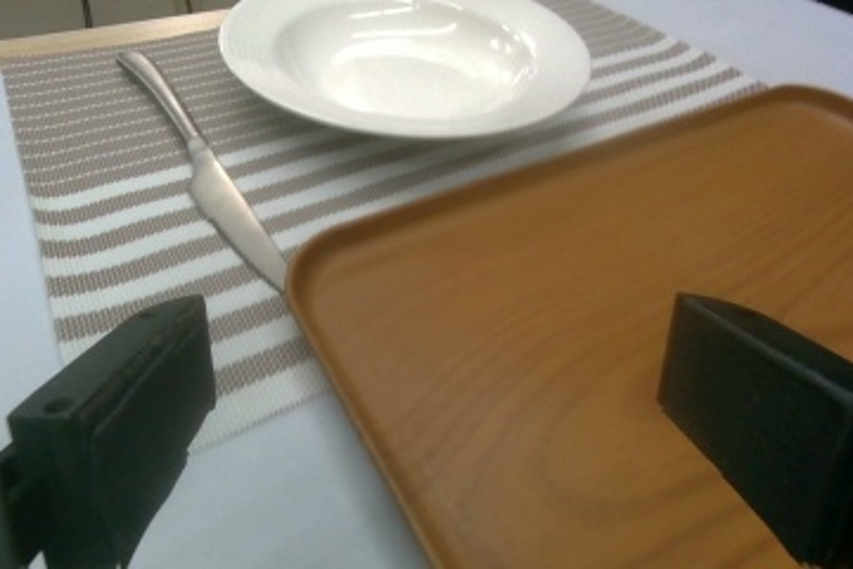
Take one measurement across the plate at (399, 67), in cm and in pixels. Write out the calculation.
Actual size ≈ 19.2 cm
Edges: (231, 68), (588, 68)
Size in the image = 588 - 231 = 357 px
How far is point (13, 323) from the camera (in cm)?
18.6
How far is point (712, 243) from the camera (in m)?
0.239
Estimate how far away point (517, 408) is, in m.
0.176
